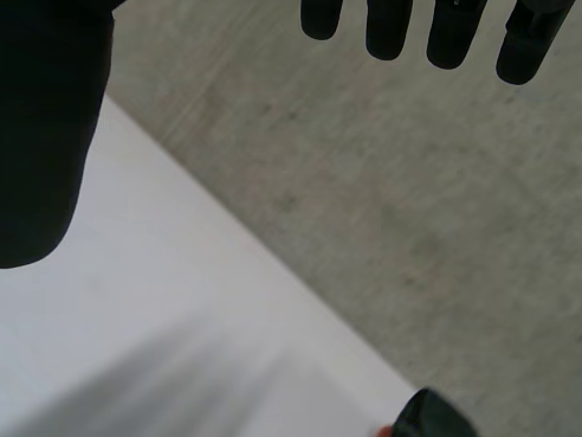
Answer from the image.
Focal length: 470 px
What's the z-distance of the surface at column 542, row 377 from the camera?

About 61.5 cm from the camera.

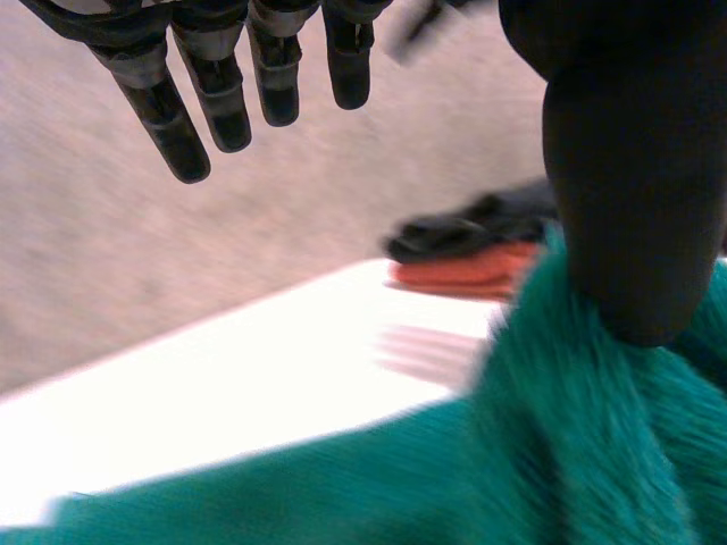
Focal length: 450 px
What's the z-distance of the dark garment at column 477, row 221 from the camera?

About 48.3 cm from the camera.

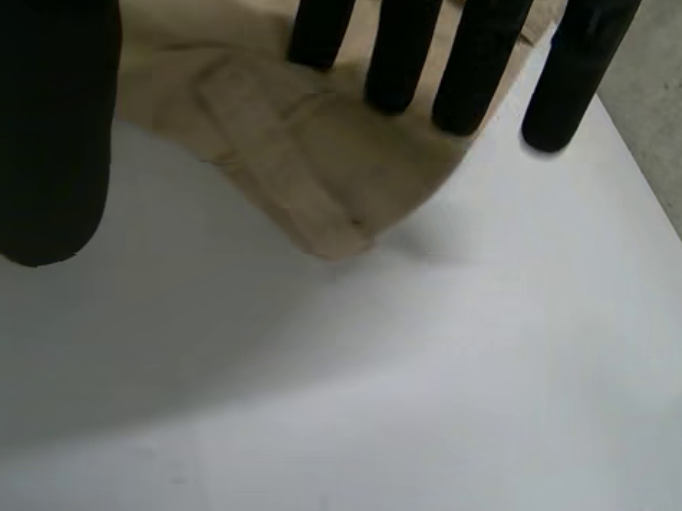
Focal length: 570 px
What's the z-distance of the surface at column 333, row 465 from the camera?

About 12.9 cm from the camera.

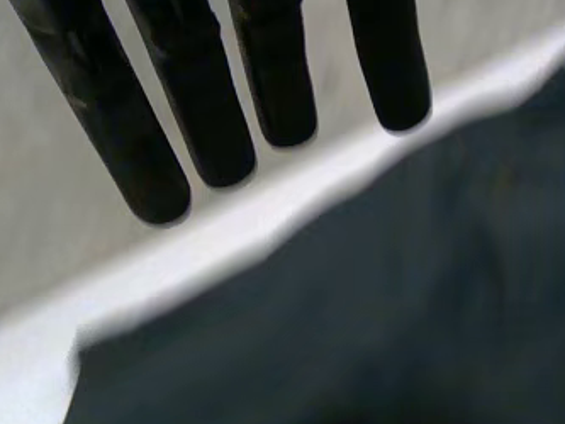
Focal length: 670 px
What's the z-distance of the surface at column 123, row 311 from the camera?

About 58.2 cm from the camera.

